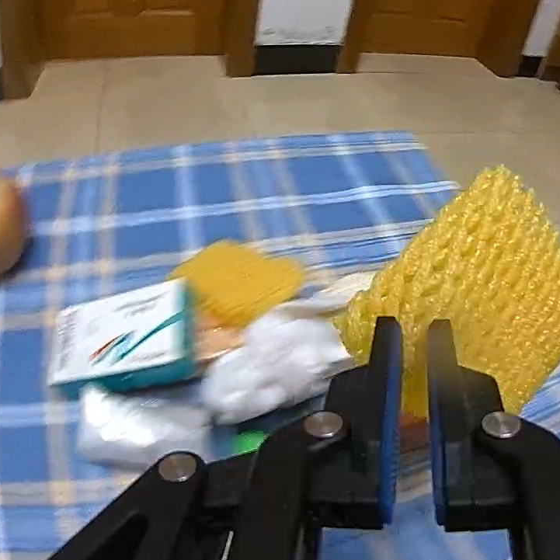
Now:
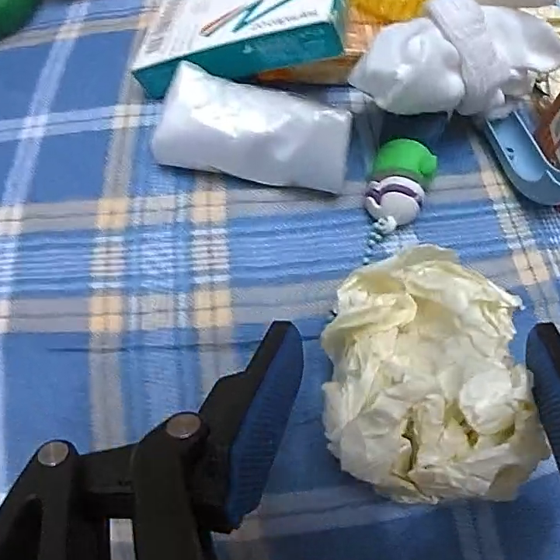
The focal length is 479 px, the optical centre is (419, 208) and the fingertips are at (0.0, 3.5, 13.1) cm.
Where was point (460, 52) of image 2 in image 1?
[274, 373]
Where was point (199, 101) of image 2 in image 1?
[102, 420]
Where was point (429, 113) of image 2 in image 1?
[261, 414]
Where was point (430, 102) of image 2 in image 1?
[259, 410]
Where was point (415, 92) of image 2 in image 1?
[247, 408]
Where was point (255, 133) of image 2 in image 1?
[145, 446]
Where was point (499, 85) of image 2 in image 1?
[311, 381]
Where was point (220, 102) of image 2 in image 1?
[117, 420]
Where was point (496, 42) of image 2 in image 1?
[301, 354]
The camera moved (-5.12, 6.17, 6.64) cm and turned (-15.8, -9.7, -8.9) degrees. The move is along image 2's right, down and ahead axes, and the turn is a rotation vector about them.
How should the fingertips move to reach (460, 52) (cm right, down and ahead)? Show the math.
Same point in image 1: (274, 373)
Lens distortion: too large to triangulate
Depth ~ 15.6 cm
Right of the camera ~ 1.4 cm
Down from the camera ~ -5.3 cm
From the fingertips = (right, down, depth) - fingertips = (1.4, -5.3, 15.6) - (0.0, 3.5, 13.1) = (1.4, -8.8, 2.5) cm
Would the fingertips close on that exact spot? no
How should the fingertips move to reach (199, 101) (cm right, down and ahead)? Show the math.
Same point in image 1: (102, 420)
Lens distortion: too large to triangulate
Depth ~ 14.9 cm
Right of the camera ~ -7.6 cm
Down from the camera ~ -3.7 cm
From the fingertips = (right, down, depth) - fingertips = (-7.6, -3.7, 14.9) - (0.0, 3.5, 13.1) = (-7.6, -7.2, 1.8) cm
Would the fingertips close on that exact spot? no
